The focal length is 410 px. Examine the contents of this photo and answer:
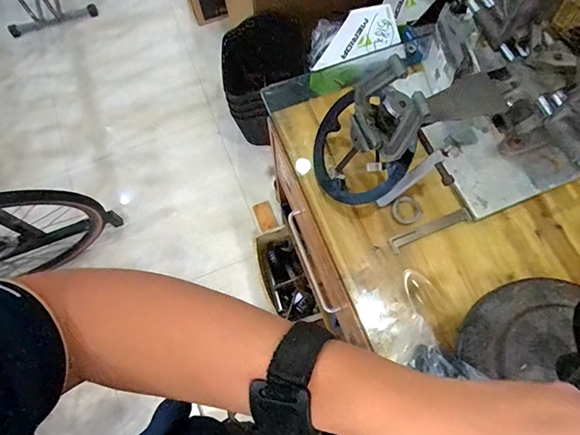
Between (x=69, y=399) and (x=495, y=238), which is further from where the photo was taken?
(x=69, y=399)

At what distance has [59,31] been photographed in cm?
190.7

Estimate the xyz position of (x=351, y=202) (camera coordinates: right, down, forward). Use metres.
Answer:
(0.100, -0.024, 0.660)

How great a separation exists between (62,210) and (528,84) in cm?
107.0

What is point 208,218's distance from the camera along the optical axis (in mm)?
1546

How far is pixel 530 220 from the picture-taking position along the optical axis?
64.4 centimetres

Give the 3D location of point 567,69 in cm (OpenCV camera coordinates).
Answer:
(39.8, -21.2, 58.2)

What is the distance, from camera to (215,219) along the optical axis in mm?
1535

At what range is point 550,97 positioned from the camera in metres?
0.600

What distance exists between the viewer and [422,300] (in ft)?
1.996

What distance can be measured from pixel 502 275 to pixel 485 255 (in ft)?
0.124

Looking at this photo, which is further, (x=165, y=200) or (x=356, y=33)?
(x=165, y=200)

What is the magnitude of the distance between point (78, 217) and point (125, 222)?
36.6cm

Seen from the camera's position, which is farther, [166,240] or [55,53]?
[55,53]

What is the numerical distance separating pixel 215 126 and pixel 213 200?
0.338m

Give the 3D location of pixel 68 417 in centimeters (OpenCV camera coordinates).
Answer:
(-68.3, 61.7, 126.2)

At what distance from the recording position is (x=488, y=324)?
553 mm

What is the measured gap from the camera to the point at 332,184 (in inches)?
26.25

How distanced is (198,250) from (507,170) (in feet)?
3.662

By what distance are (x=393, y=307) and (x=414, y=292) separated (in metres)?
0.045

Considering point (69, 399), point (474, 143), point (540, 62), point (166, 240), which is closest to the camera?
point (540, 62)

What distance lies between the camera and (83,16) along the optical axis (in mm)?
2016

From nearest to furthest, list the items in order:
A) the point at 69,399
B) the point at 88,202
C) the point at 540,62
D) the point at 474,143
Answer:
the point at 540,62, the point at 474,143, the point at 88,202, the point at 69,399
